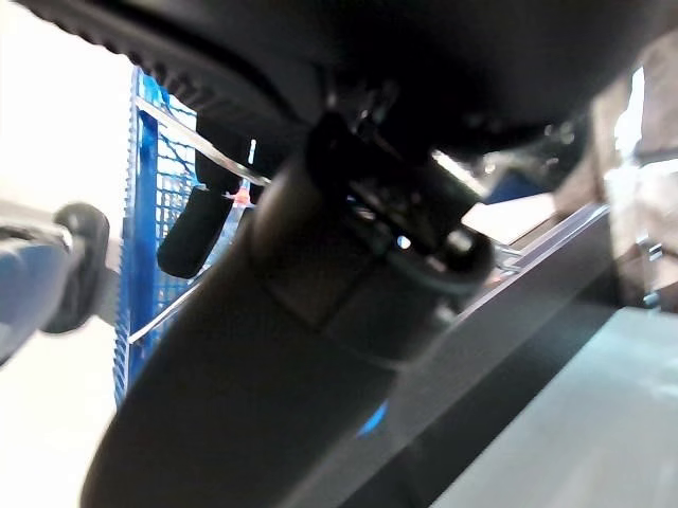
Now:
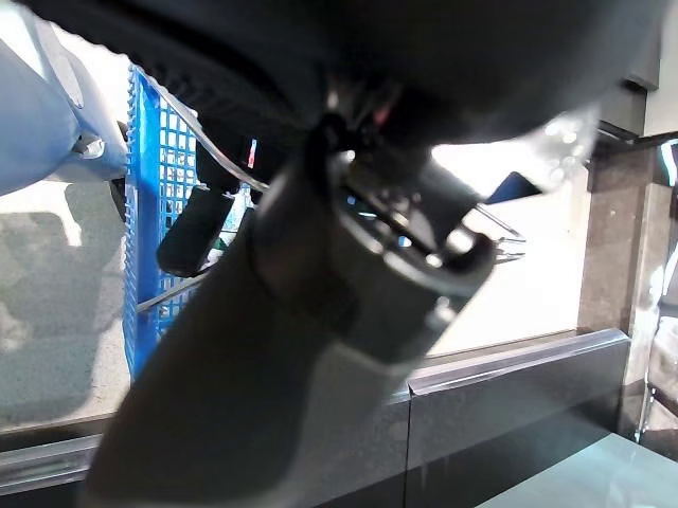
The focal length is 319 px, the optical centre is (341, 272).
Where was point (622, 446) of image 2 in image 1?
[631, 321]
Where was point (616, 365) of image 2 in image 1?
[602, 241]
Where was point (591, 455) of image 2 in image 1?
[600, 344]
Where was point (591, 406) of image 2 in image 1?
[585, 296]
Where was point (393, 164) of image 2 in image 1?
moved
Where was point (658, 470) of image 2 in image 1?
[675, 337]
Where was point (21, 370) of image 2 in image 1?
out of view
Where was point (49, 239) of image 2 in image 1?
out of view
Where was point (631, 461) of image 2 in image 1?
[644, 337]
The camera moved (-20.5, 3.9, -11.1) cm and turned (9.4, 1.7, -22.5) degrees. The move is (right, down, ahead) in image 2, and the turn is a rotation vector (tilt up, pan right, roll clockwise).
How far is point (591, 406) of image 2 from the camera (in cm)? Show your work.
Same point in image 1: (585, 296)
Lens distortion: small
Corrected for the turn = (585, 296) rotated by (-9.4, -1.7, 22.5) degrees = (544, 441)
Parallax in x = 544 - 591 = -47 px
Pixels from centre = 544 - 341 = 203 px
Depth = (focal length × move right - pixels from centre × move ahead) / parallax = (319 × (-20.5) - 203 × (-11.1)) / (-47) = (-6539.5 - (-2253.3)) / (-47) = -4286.2 / (-47) = 91.2 cm
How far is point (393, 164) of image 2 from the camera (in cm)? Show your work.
Same point in image 1: it moved, so can't triangulate
Estimated depth ≈ 5.2 cm
